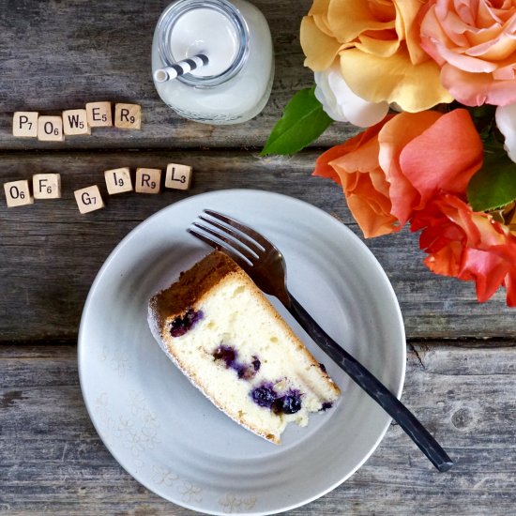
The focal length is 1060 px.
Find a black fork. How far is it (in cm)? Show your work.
Position in the image: (276, 286)
Opposite edges: (204, 211), (448, 468)
Apparent size = √((448 - 204)² + (468 - 211)²) = 354 px
Actual size ≈ 19.9 cm
Distance from the camera = focal length × actual size / apparent size = 1060 × 19.9 / 354 = 59.6 cm
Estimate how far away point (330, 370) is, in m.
0.614
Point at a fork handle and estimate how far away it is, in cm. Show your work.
Position in the image: (373, 388)
Opposite edges: (289, 293), (450, 467)
Apparent size = √((450 - 289)² + (467 - 293)²) = 237 px
Actual size ≈ 12.9 cm
Distance from the camera = focal length × actual size / apparent size = 1060 × 12.9 / 237 = 57.7 cm
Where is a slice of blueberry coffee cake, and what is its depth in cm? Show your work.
Position in the image: (238, 349)
Opposite edges: (174, 283), (308, 418)
Apparent size = √((308 - 174)² + (418 - 283)²) = 190 px
Actual size ≈ 10.8 cm
Distance from the camera = focal length × actual size / apparent size = 1060 × 10.8 / 190 = 60.3 cm
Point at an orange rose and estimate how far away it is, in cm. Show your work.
Position in the image: (402, 165)
Opposite edges: (344, 191), (478, 135)
Apparent size = √((478 - 344)² + (191 - 135)²) = 145 px
Actual size ≈ 5.9 cm
Distance from the camera = focal length × actual size / apparent size = 1060 × 5.9 / 145 = 43.1 cm
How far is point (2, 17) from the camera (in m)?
0.618
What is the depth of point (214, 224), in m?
0.593
